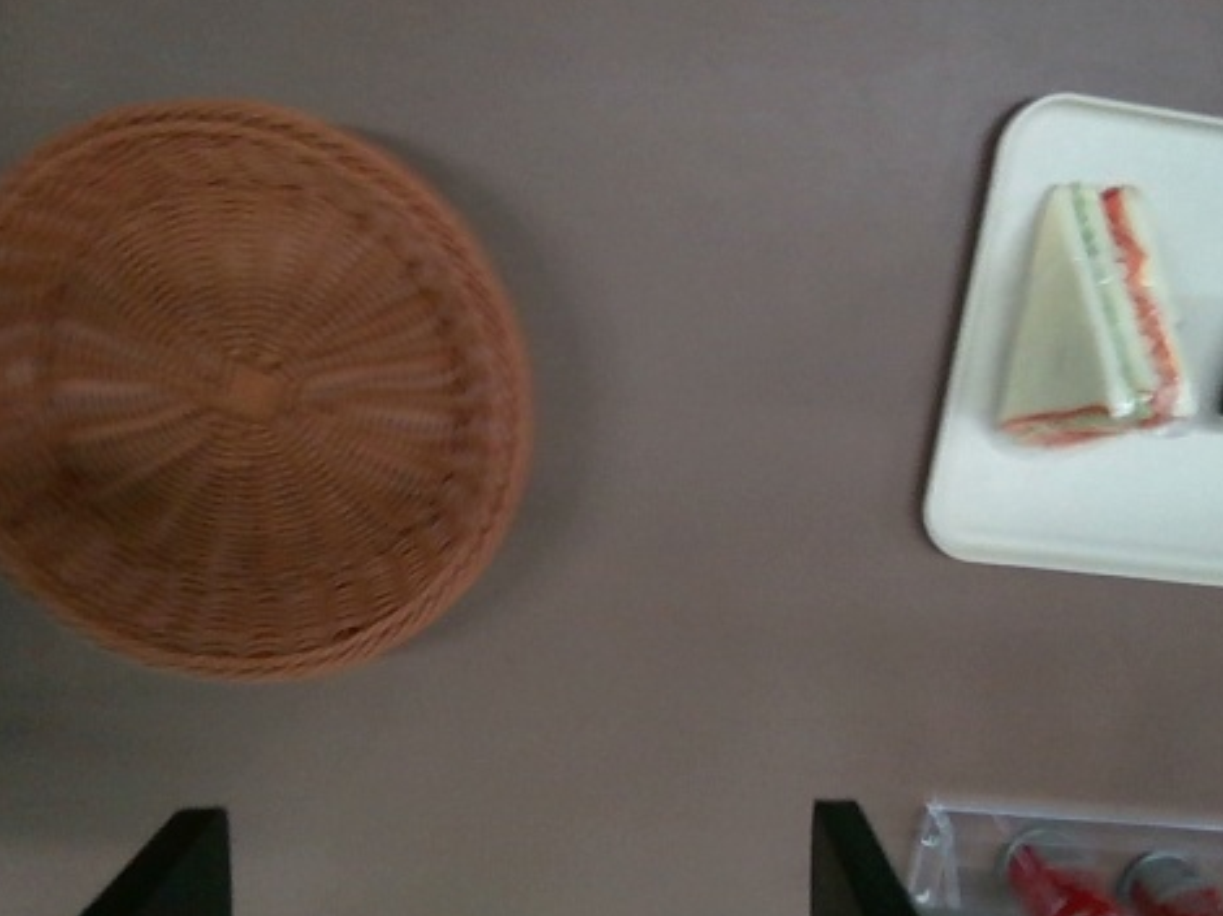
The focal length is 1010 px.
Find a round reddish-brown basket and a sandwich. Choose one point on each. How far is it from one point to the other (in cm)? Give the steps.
Round reddish-brown basket: at (219, 386), depth ≈ 54.2 cm
Sandwich: at (1088, 318), depth ≈ 53.5 cm
Gap across the image ≈ 46.6 cm
Depth gap = 54.2 - 53.5 = 0.7 cm
Total distance = √(gap across the image² + depth gap²) = √(46.6² + 0.7²) = 46.6 cm
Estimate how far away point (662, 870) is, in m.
0.63
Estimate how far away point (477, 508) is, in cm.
52.5
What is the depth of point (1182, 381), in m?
0.51
